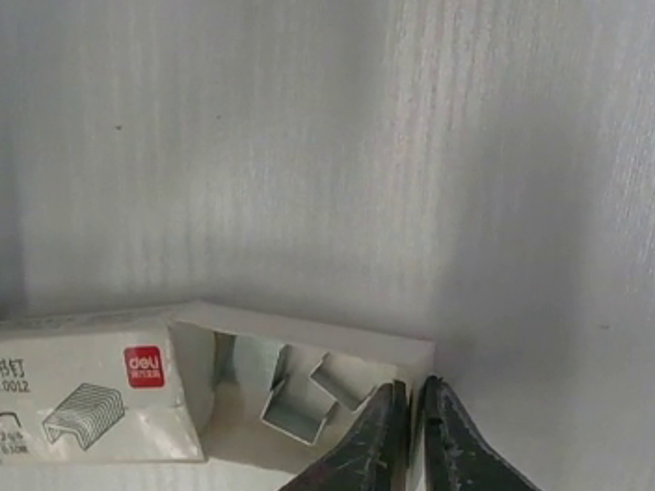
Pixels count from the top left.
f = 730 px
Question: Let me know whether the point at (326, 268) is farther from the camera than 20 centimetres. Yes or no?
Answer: no

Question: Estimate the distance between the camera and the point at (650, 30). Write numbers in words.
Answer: twelve centimetres

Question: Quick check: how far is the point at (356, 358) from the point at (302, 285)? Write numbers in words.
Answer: two centimetres

